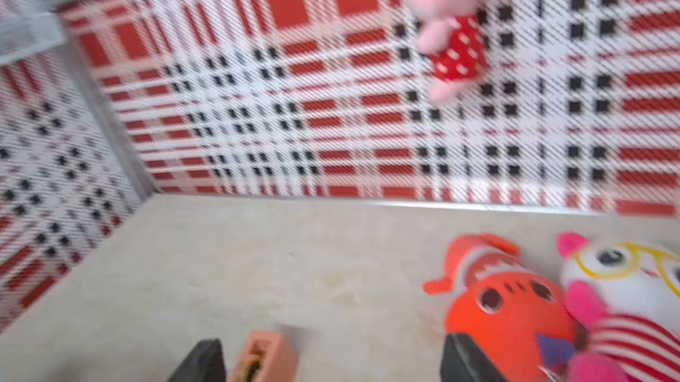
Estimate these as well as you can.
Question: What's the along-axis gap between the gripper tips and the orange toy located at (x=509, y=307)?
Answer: approximately 200 mm

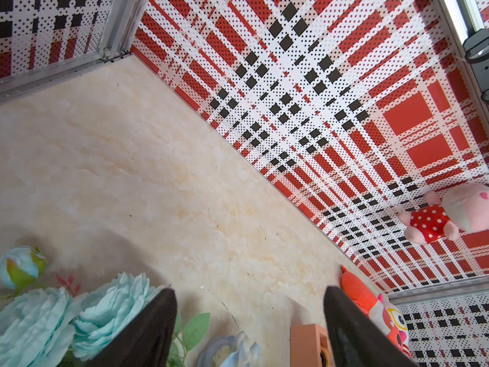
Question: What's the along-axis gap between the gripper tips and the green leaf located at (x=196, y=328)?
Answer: approximately 99 mm

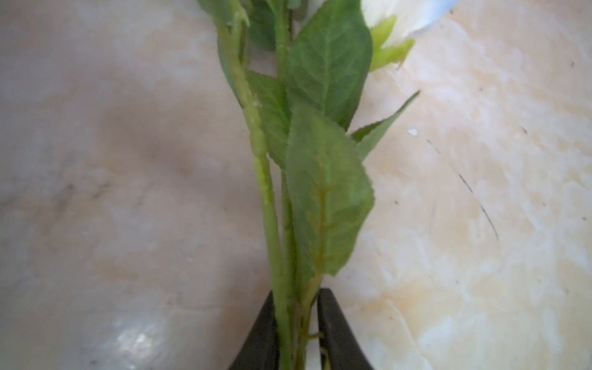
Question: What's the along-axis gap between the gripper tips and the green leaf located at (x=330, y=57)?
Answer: approximately 23 mm

